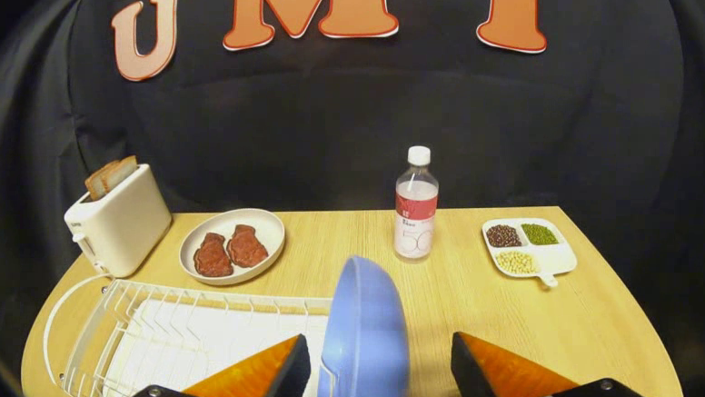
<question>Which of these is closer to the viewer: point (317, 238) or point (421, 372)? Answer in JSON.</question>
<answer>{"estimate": "point (421, 372)"}</answer>
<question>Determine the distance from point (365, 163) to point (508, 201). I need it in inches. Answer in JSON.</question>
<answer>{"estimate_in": 13.5}</answer>
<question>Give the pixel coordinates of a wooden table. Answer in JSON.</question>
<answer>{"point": [587, 315]}</answer>
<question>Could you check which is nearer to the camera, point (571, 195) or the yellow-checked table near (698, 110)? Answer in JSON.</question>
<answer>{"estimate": null}</answer>
